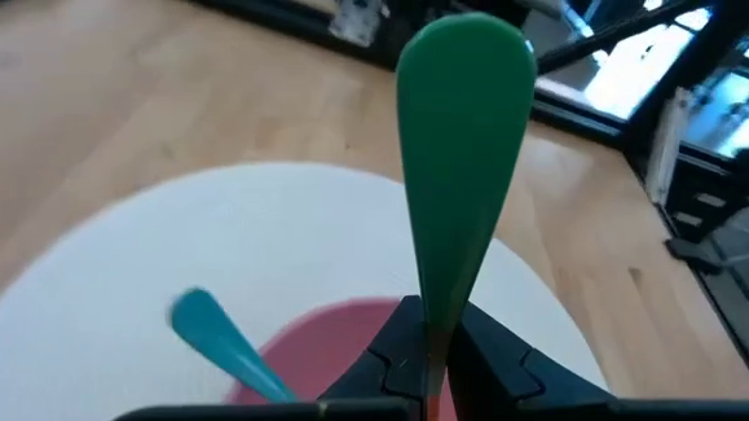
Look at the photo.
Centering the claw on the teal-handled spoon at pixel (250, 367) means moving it 6.2 cm to the left and 4.0 cm down.
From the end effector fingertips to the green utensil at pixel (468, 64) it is 6.8 cm.
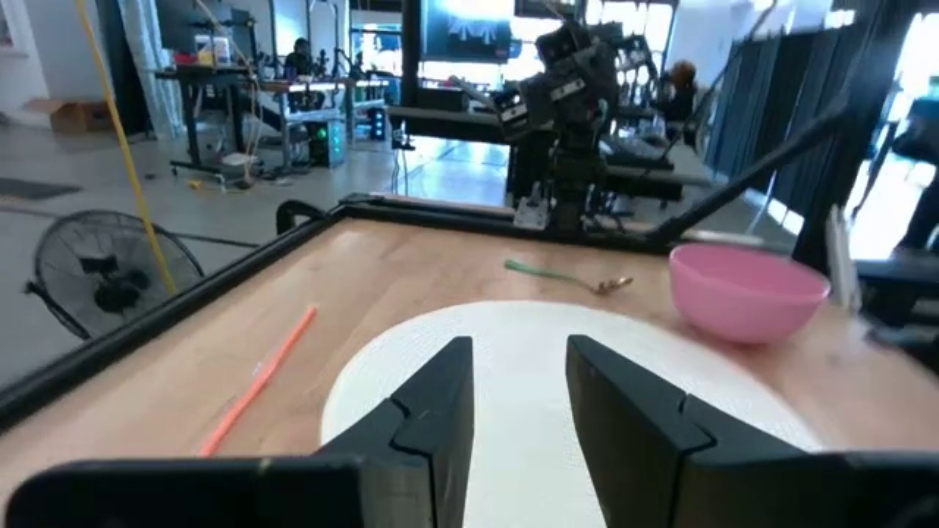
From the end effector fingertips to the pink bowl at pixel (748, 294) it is 40.6 cm.
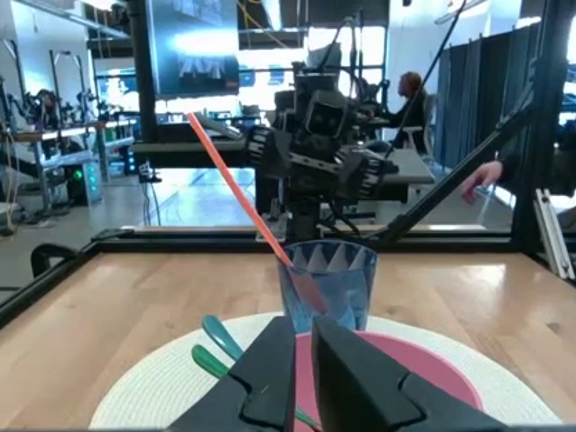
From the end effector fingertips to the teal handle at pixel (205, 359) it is 18.0 cm.
